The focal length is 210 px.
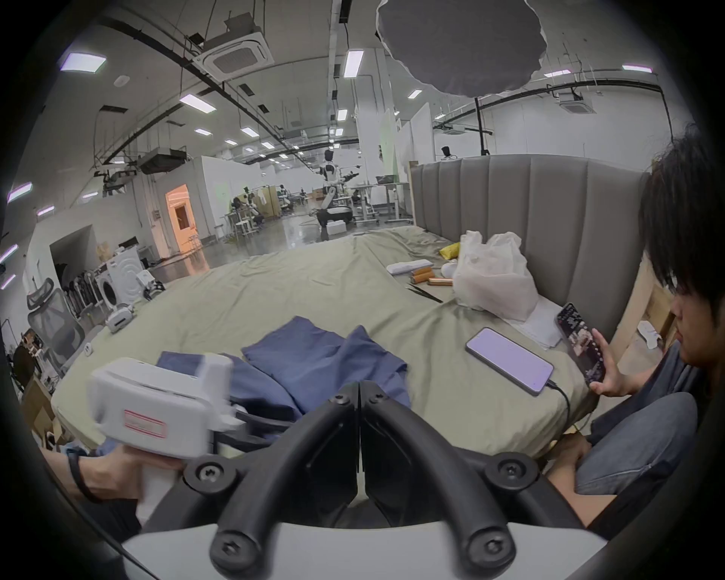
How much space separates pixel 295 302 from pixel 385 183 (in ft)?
11.993

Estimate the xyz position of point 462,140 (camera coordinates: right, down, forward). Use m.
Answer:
(4.381, -6.594, 7.287)

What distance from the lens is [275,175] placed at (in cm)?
637.6

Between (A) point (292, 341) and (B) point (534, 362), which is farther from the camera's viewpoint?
(A) point (292, 341)

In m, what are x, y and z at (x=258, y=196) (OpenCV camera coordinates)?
(-3.546, -3.196, 6.276)

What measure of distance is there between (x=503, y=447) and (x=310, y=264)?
2.761ft

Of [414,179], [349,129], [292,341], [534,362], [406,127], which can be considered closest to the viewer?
[534,362]

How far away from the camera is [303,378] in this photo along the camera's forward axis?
32.3 centimetres

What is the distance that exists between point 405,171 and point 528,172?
3663mm

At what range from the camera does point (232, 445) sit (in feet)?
0.457

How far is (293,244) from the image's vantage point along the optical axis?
3486 millimetres

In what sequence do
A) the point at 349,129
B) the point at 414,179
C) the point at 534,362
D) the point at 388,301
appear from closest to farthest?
the point at 534,362
the point at 388,301
the point at 414,179
the point at 349,129

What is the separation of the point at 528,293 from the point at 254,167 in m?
8.430

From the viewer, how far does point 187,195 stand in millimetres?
5104

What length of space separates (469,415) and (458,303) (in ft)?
0.943

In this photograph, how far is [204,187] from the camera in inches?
200.94

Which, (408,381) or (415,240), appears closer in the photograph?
(408,381)

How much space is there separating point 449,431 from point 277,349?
0.352 m

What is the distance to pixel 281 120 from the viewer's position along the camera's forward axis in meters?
5.752

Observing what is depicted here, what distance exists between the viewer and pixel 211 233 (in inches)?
227.27

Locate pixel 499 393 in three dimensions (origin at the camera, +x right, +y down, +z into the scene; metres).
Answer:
(0.211, 0.159, 0.263)

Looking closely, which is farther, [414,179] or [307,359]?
[414,179]

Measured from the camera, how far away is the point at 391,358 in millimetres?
356
